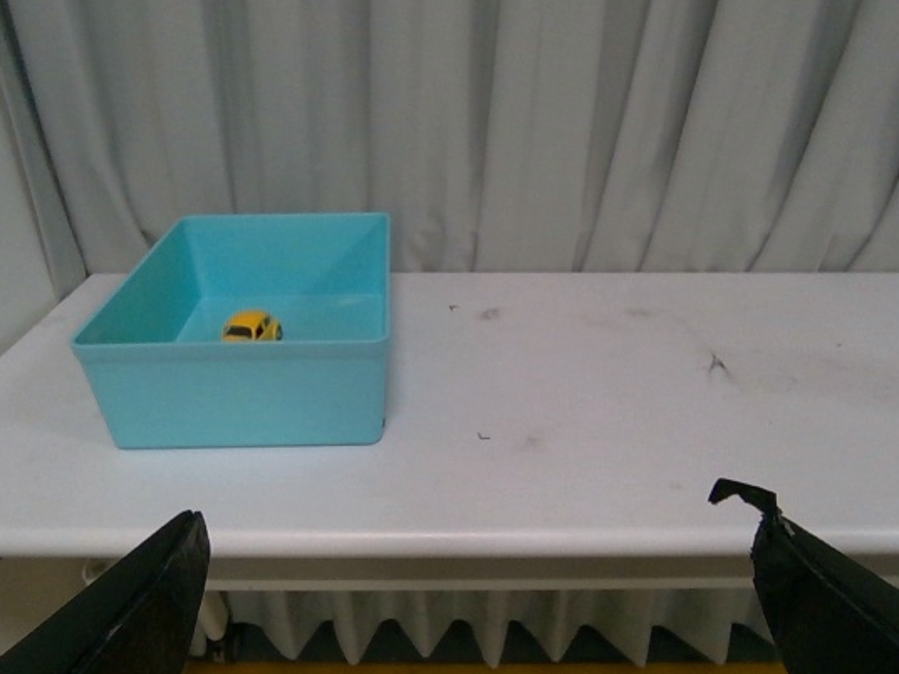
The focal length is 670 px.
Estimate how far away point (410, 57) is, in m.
0.664
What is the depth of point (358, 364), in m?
0.483
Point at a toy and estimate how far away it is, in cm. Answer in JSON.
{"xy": [252, 324], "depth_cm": 65.1}
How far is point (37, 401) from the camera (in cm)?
59.9
